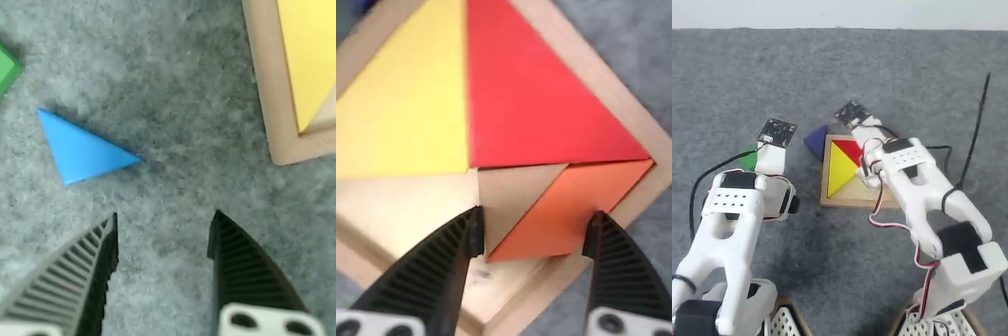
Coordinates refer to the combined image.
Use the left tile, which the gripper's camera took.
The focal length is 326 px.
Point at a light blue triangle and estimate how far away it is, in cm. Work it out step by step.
Pixel: (80, 150)
Endpoints: (63, 183), (89, 132)
Apparent size = sqrt((89 - 63)^2 + (183 - 132)^2) = 57 px
Real size: about 2.4 cm
Distance = focal length * real size / apparent size = 326 * 2.4 / 57 = 13.7 cm
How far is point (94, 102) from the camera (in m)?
0.138
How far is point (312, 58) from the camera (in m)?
0.120
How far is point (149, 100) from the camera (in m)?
0.137
